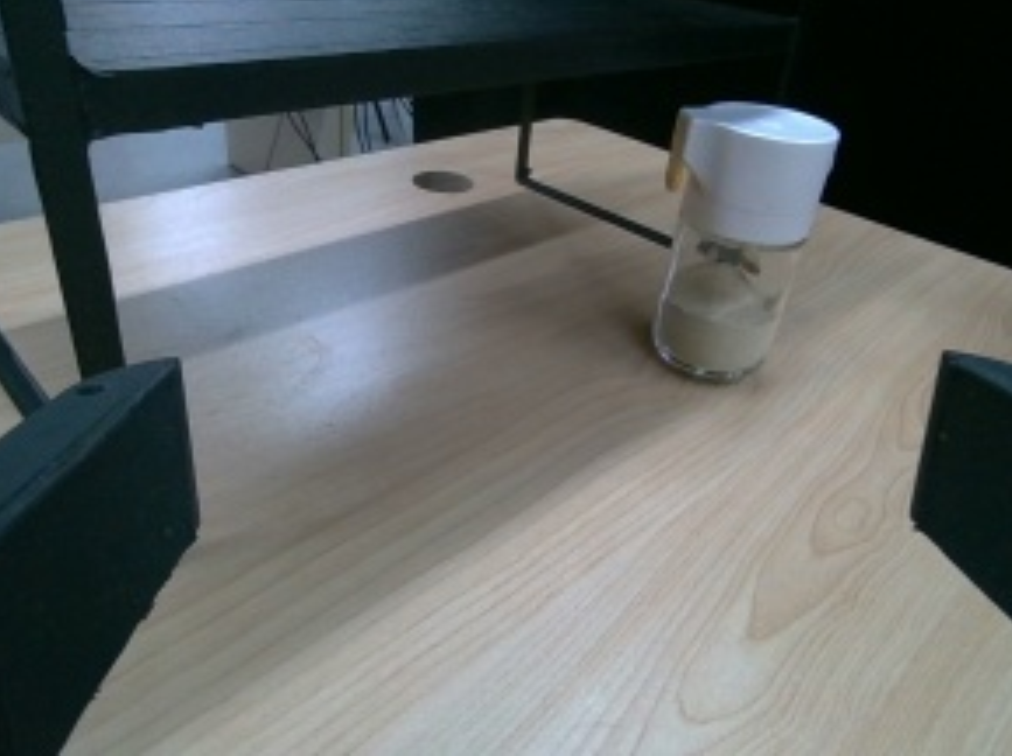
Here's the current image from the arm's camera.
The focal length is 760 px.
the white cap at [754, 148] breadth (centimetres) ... 7.5
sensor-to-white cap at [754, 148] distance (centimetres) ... 38.1
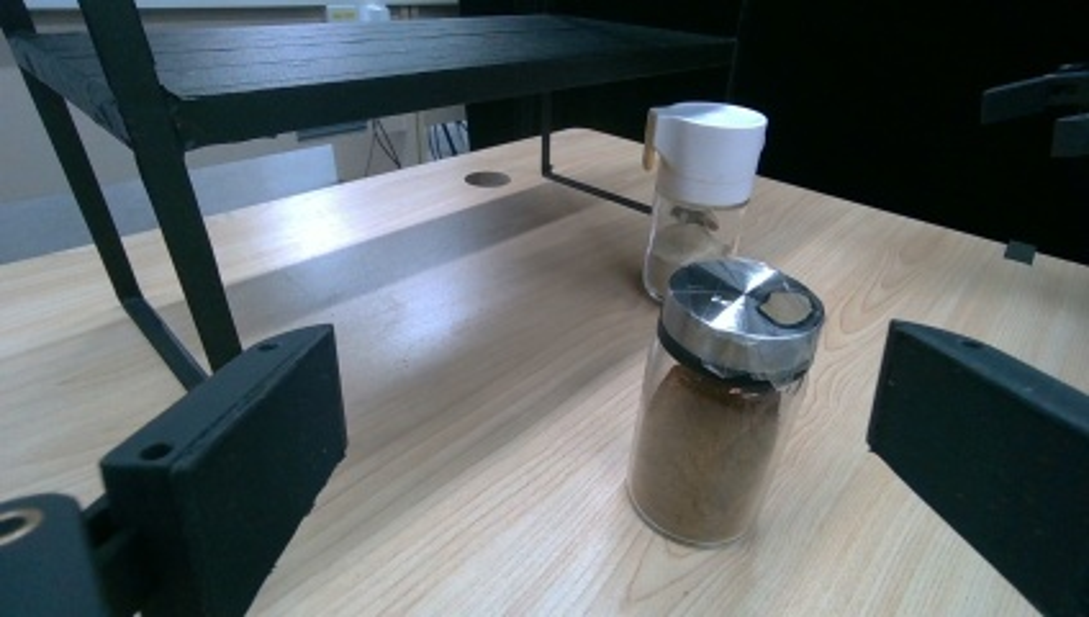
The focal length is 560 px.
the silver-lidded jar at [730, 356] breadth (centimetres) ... 6.3
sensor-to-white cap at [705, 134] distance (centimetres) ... 38.1
